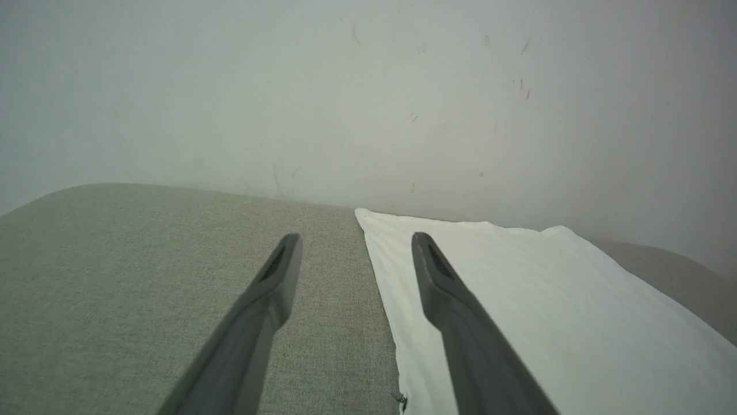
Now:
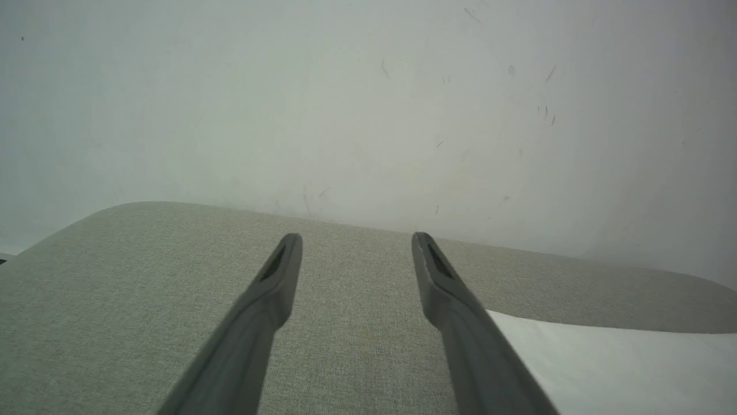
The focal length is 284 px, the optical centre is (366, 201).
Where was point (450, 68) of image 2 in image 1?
[425, 37]
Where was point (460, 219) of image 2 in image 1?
[436, 196]
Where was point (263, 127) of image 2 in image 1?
[226, 101]
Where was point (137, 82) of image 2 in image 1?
[83, 50]
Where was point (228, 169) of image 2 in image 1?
[190, 147]
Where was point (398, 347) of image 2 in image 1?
[371, 325]
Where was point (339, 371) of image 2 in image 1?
[309, 354]
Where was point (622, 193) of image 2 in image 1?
[592, 168]
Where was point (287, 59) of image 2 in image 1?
[249, 24]
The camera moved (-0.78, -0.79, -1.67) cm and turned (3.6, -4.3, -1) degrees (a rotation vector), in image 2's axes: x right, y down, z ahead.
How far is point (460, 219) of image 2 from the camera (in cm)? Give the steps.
Same point in image 1: (436, 196)
Lens distortion: small
With the camera's turn undone = (436, 196) rotated by (-3.6, 4.3, 1) degrees = (459, 215)
Shift in y = 215 - 219 = -4 px, too small to triangulate
Depth by eye: about 57.4 cm
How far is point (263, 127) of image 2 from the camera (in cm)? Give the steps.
Same point in image 1: (226, 101)
Lens distortion: small
With the camera's turn undone = (226, 101) rotated by (-3.6, 4.3, 1) degrees = (256, 121)
Shift in x = 256 - 263 = -7 px, too small to triangulate
Depth by eye: about 51.8 cm
